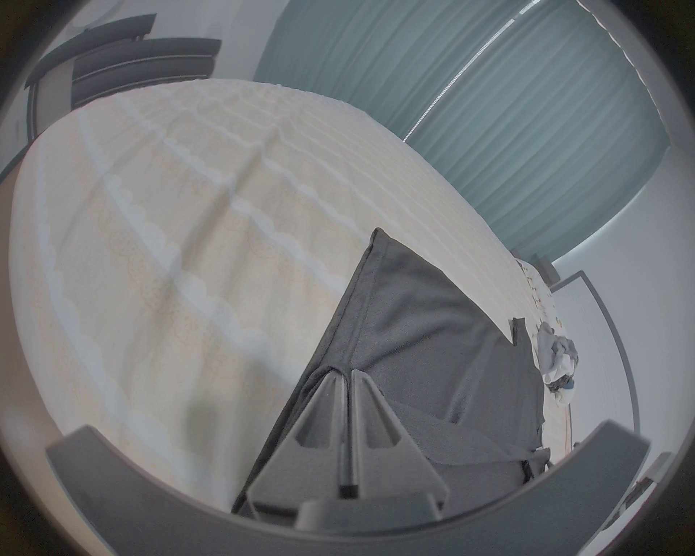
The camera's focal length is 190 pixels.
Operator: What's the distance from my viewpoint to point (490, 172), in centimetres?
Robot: around 110.0 centimetres
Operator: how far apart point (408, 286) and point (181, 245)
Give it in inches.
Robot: around 7.8 inches
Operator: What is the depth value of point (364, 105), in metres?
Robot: around 1.154 metres
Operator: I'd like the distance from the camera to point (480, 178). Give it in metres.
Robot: around 1.162 metres
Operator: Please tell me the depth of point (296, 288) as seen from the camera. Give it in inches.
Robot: around 5.3 inches
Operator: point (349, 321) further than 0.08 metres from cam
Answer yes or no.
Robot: yes
